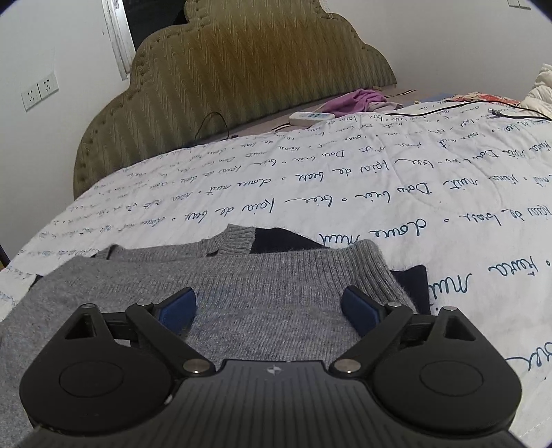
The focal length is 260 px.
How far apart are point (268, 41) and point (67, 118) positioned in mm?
947

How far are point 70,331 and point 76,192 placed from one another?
1.012 metres

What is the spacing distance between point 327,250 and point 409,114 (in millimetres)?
475

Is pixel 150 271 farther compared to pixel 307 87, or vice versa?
pixel 307 87

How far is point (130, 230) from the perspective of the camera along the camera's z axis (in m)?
0.315

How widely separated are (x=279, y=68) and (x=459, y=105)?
3.017 ft

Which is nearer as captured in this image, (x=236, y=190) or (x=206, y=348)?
(x=206, y=348)

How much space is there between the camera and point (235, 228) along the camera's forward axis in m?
0.227

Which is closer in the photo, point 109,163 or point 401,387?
point 401,387

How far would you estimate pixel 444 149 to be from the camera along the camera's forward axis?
0.281m

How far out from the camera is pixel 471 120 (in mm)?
313

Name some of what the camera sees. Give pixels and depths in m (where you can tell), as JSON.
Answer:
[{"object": "ribbed cuff", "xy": [238, 240], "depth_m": 0.213}, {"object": "grey knit sweater", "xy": [248, 276], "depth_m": 0.157}, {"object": "olive padded headboard", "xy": [242, 69], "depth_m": 0.968}, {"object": "dark navy garment", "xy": [286, 238], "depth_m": 0.198}, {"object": "purple cloth", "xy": [359, 100], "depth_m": 0.724}, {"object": "white power strip", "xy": [311, 117]}]

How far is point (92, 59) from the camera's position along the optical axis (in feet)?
2.127

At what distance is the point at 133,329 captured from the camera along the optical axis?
0.077 meters

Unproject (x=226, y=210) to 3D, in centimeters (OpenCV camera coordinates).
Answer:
(-5.3, -2.5, 28.3)

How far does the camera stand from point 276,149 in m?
0.434

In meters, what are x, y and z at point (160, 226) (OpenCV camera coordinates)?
(-0.142, -0.008, 0.298)

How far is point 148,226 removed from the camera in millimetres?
306
